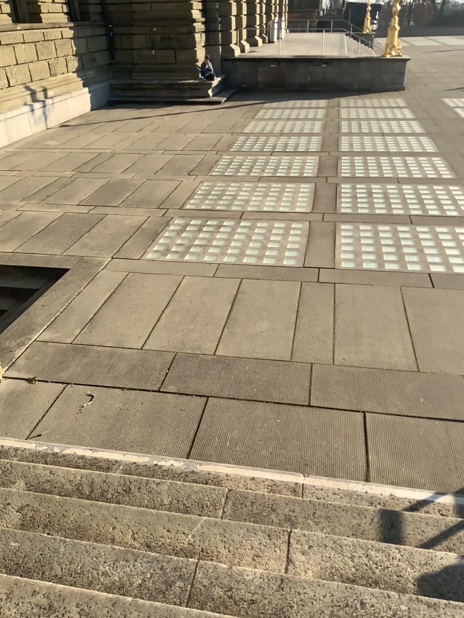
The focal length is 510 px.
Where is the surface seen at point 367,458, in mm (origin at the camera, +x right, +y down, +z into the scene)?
(983, 1128, 3682)

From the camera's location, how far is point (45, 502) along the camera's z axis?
2.92 meters

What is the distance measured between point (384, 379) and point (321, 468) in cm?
128

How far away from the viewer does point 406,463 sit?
3.63 m

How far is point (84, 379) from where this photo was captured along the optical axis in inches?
182

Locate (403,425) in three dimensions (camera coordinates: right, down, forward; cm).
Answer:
(135, 96, 398)

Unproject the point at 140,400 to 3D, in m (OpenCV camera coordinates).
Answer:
(-0.77, 0.83, 4.32)

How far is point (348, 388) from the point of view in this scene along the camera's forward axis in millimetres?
4430

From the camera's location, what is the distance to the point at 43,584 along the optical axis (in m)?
2.22

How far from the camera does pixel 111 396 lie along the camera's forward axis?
4391 millimetres

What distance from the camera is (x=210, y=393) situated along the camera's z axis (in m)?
4.39

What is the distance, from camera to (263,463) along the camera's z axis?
3.67 meters

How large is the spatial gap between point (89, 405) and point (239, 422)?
1268 mm

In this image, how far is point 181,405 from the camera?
4258mm
